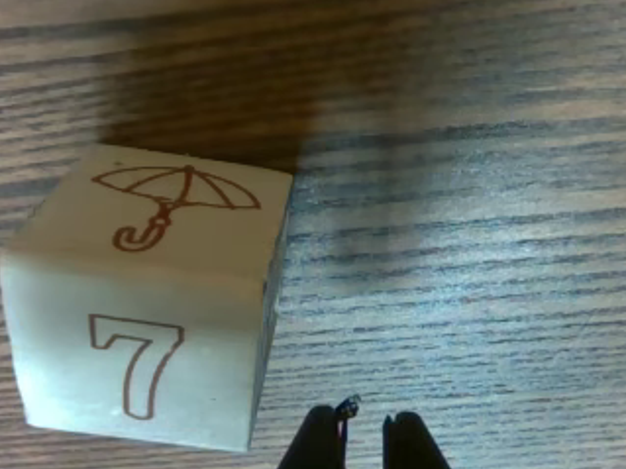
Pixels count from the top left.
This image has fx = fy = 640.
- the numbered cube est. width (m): 0.03
